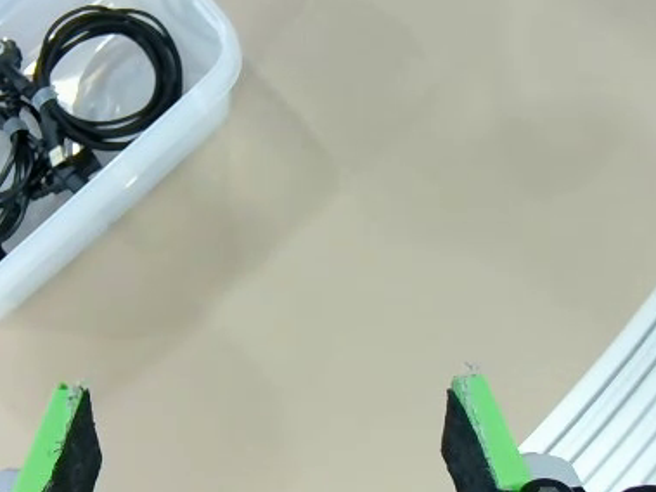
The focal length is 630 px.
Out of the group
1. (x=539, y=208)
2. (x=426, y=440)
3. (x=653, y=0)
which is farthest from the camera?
(x=653, y=0)

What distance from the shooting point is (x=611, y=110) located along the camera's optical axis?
513mm

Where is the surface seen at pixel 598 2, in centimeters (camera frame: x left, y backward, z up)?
(-26.1, -53.0, 22.8)

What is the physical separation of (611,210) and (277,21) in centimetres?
33.0

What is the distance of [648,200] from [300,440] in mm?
356

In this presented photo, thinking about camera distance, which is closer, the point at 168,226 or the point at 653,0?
the point at 168,226

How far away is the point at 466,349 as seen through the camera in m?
0.479

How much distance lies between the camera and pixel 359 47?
518 mm

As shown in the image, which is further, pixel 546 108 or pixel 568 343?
pixel 546 108

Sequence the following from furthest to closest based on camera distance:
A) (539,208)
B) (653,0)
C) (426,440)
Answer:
(653,0), (539,208), (426,440)

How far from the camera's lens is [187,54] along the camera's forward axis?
504mm

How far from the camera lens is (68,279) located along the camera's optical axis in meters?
0.483

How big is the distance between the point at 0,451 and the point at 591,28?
644mm

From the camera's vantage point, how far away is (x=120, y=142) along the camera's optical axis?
461 mm

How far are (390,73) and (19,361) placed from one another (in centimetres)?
39.4

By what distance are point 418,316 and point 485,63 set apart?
8.83 inches

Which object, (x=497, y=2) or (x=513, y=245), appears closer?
(x=513, y=245)

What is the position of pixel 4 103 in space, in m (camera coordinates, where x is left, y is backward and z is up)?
(0.273, -0.473, 0.122)

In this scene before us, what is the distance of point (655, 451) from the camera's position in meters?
0.611

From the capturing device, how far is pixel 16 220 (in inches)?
17.69

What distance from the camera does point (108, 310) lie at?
480 mm

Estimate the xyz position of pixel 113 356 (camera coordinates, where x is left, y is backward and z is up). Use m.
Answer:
(0.170, -0.474, -0.089)

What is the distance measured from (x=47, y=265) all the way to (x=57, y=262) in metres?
0.020
